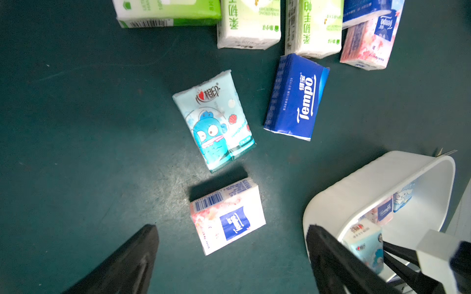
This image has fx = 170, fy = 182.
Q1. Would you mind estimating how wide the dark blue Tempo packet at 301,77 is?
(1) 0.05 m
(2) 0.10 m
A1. (1) 0.05 m

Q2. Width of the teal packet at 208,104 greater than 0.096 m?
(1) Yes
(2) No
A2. (2) No

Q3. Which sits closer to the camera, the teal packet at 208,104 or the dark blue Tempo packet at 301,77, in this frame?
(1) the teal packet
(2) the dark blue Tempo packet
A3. (1) the teal packet

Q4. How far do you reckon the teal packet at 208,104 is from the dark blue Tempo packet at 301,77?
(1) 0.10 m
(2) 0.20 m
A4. (1) 0.10 m

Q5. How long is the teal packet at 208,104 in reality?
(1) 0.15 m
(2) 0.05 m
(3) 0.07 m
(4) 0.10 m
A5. (3) 0.07 m

